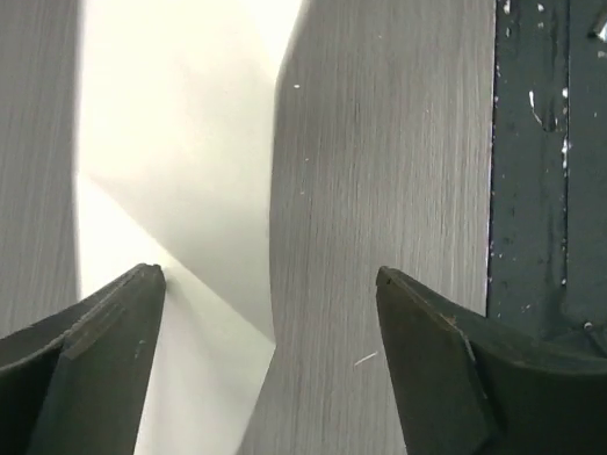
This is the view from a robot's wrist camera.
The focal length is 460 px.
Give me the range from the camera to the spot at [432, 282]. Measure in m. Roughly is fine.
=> I'd estimate 0.42 m.
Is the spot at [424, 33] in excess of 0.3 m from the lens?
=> Yes
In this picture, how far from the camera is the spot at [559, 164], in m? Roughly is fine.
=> About 0.41 m.
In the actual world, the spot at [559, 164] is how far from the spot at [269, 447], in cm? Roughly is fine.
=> Estimated: 37 cm.
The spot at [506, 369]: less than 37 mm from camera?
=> No
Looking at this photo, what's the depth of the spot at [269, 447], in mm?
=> Maybe 431 mm.
